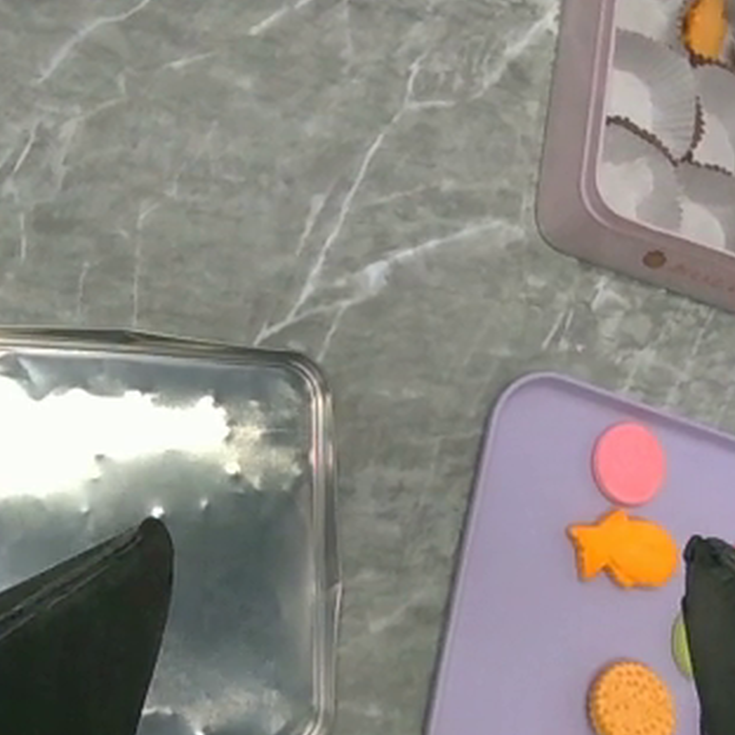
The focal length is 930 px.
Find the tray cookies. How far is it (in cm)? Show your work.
Pixel: (625, 550)
Opposite edges: (624, 512), (624, 587)
Size in pixels = 587 - 512 = 75 px
True size: about 3.9 cm
Distance from the camera = focal length * true size / size in pixels = 930 * 3.9 / 75 = 48.4 cm
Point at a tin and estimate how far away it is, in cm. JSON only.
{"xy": [665, 260], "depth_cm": 50.0}
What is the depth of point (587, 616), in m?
0.48
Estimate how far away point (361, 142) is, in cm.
46.3
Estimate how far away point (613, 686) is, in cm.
46.9
